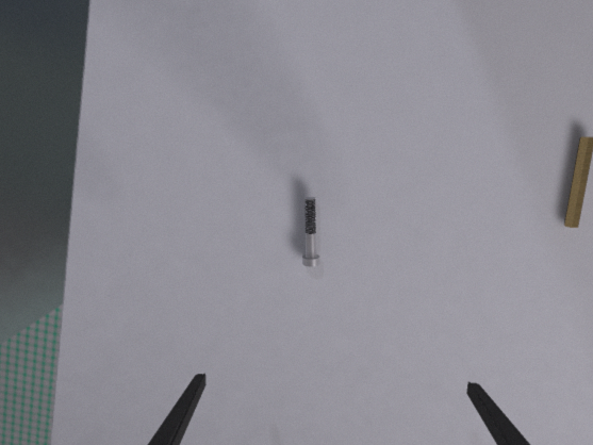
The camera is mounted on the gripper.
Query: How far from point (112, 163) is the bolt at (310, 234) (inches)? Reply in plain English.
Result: Roughly 4.3in.
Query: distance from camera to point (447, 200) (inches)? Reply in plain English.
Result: Depth: 7.0in.
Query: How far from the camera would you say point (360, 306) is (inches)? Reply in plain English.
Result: Estimated at 7.6in.
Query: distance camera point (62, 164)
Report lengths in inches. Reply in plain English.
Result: Somewhere near 21.8in.
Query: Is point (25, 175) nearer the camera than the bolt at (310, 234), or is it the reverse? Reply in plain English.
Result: It looks like the bolt at (310, 234) is nearer.
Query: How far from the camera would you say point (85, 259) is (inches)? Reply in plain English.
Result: Estimated at 7.7in.
